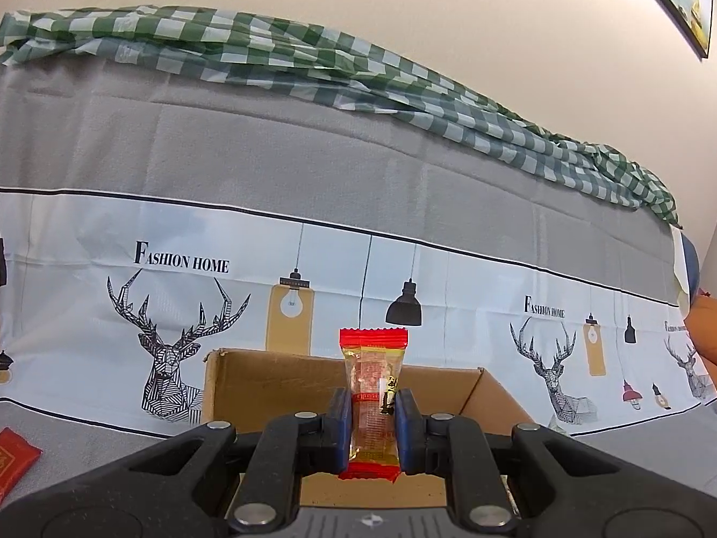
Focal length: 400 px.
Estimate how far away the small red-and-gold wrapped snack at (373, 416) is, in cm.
15.7
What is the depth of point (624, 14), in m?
0.78
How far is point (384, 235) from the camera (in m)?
0.57
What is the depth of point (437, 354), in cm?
60.0
